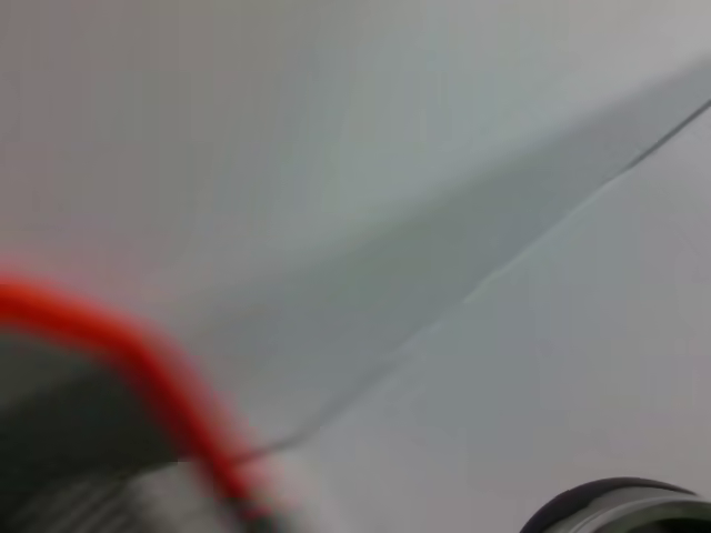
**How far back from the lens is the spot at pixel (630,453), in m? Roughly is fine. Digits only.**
0.80

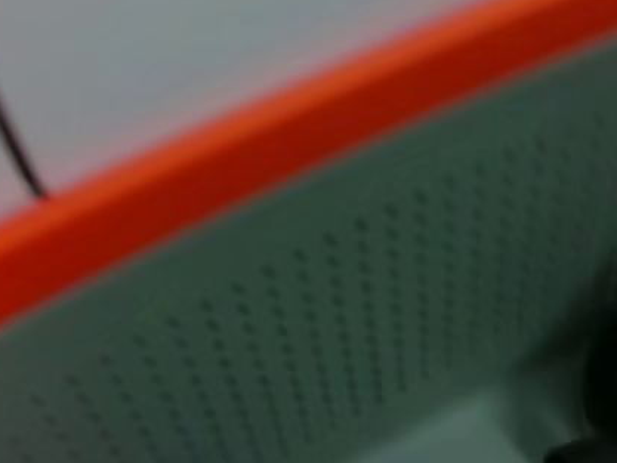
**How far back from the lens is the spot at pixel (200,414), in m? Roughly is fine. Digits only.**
0.27

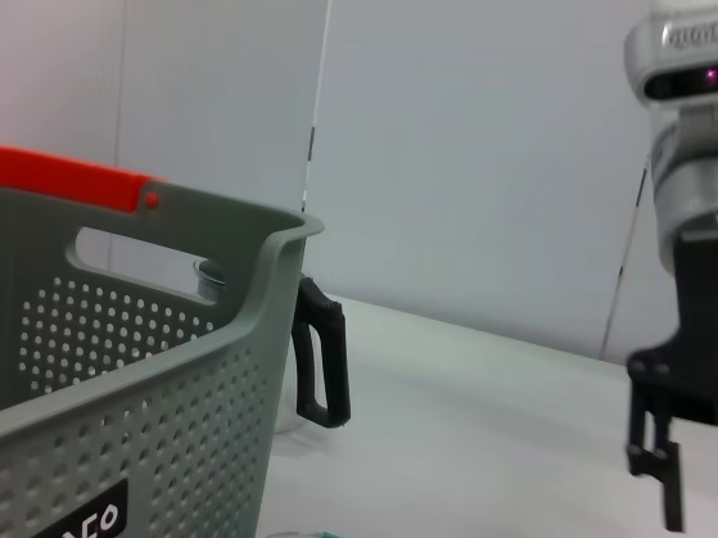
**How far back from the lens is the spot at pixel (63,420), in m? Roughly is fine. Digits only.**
0.24

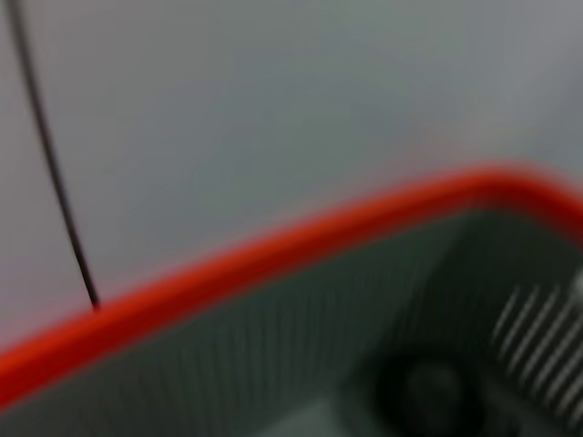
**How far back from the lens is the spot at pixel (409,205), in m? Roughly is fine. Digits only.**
0.31

